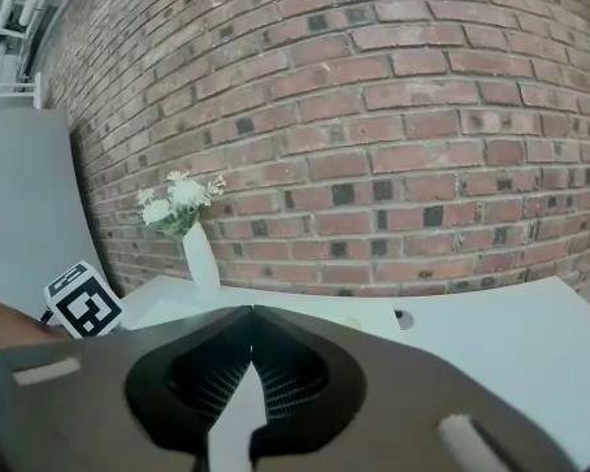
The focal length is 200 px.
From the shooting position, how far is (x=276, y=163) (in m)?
0.384

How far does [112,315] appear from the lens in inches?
5.68

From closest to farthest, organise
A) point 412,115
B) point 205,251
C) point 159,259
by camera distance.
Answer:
point 412,115 < point 205,251 < point 159,259

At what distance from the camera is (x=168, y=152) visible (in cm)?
42.1

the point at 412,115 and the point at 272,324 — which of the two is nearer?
the point at 272,324

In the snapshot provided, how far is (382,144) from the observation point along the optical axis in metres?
0.335

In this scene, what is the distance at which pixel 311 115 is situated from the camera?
336 millimetres

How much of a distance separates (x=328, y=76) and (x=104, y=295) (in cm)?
47.9

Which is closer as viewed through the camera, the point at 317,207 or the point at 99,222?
the point at 317,207

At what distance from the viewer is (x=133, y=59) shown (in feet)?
1.059

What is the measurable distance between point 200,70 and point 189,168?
244mm

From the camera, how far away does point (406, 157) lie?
0.335 m

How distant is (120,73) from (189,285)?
2.452ft

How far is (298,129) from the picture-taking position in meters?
0.351

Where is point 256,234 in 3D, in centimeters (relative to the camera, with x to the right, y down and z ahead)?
(-8.9, -0.2, 45.5)

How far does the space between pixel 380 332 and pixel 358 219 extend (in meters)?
0.210

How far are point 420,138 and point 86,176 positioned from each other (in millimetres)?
1166

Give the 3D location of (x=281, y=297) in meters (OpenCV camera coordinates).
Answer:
(-0.030, 0.149, 0.471)

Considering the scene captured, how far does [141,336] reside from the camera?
5.6 centimetres

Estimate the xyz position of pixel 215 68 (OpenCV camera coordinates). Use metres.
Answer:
(-0.164, -0.376, 0.321)

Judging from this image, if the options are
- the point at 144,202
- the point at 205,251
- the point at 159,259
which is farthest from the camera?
the point at 159,259

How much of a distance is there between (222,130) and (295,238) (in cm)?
29.3

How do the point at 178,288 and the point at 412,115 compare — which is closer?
the point at 412,115
